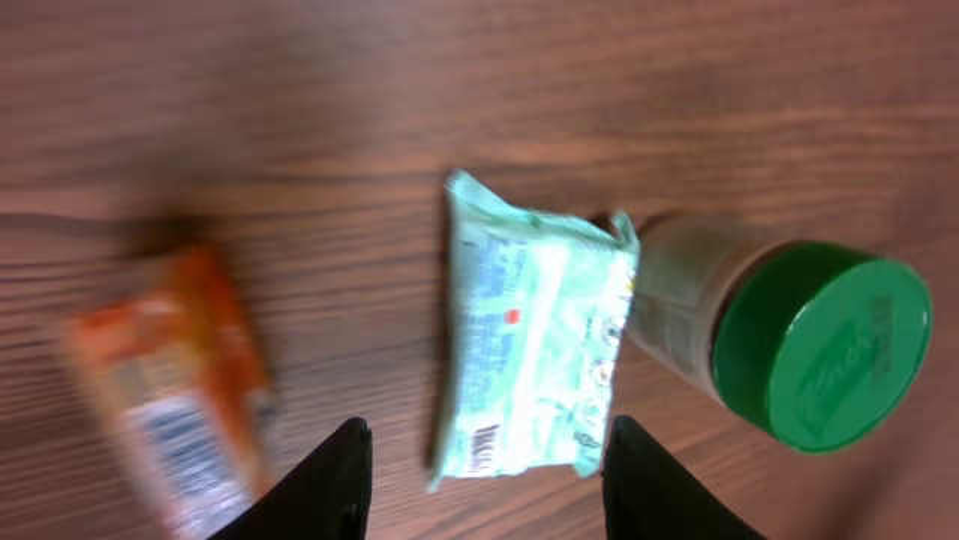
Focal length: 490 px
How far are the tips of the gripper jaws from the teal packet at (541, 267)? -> about 8.7 centimetres
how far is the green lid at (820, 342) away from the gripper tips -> about 11.6 centimetres
